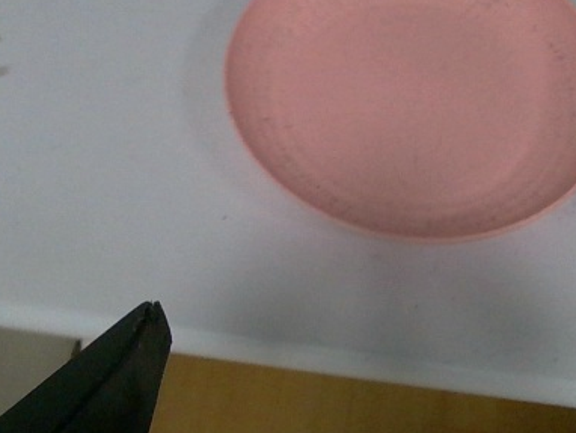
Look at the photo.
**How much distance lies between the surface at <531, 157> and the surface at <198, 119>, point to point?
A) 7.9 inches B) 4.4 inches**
A

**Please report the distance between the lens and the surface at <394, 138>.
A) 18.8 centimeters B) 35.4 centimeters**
B

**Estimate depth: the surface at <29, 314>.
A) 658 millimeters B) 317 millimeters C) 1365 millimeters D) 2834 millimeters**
B

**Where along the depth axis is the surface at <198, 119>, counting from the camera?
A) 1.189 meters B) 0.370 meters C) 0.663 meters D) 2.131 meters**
B

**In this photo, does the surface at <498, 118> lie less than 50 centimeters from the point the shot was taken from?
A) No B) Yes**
B

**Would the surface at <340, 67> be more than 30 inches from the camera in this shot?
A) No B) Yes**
A

